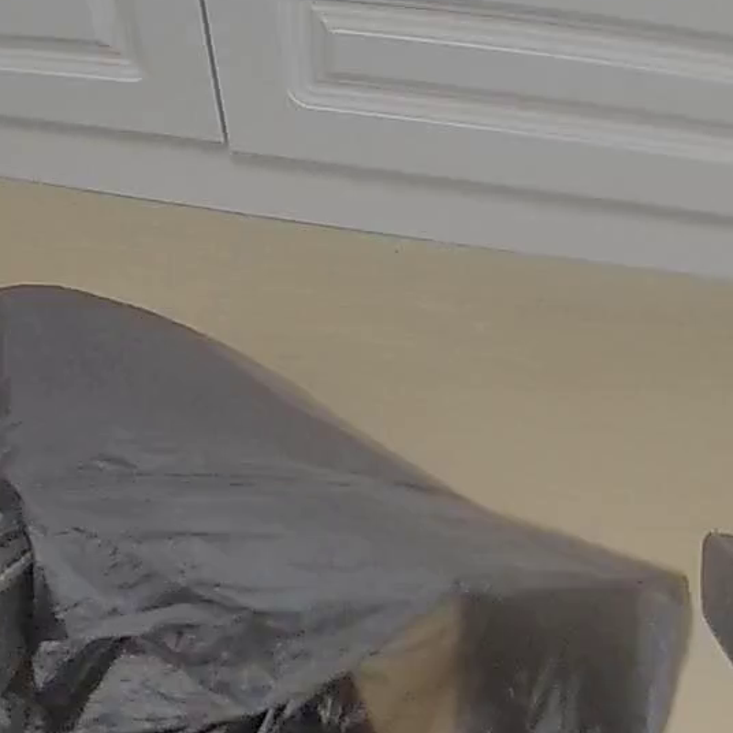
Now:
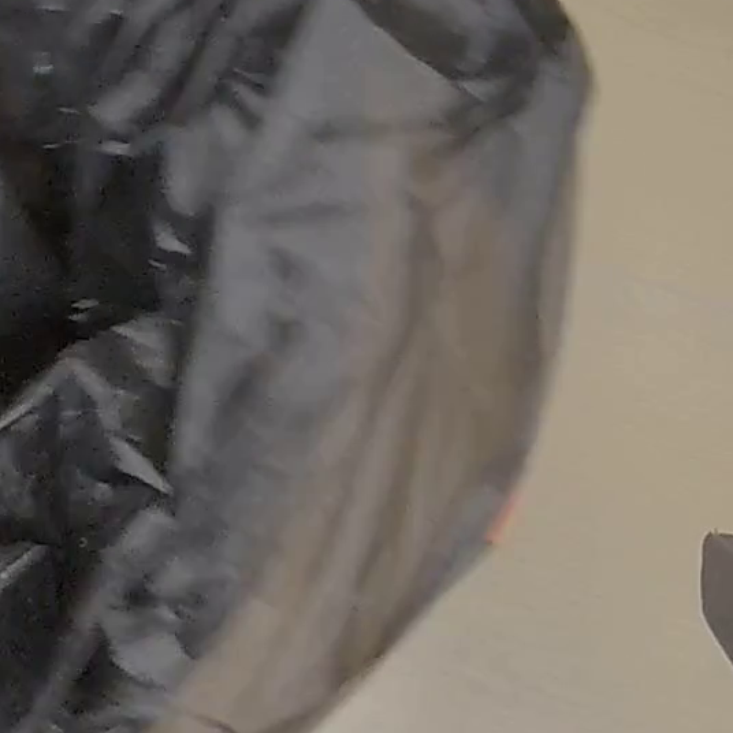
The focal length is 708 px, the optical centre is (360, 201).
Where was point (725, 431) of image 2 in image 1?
out of view
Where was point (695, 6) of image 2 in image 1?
[594, 347]
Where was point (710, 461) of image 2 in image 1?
out of view
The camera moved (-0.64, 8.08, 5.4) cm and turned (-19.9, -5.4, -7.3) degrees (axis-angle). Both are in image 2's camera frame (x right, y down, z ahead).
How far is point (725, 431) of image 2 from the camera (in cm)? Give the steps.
Same point in image 1: out of view, so can't triangulate
Depth ≈ 30.4 cm
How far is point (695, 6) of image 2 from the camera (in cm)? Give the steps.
Same point in image 1: (594, 347)
Lens distortion: too large to triangulate
Depth ≈ 40.5 cm
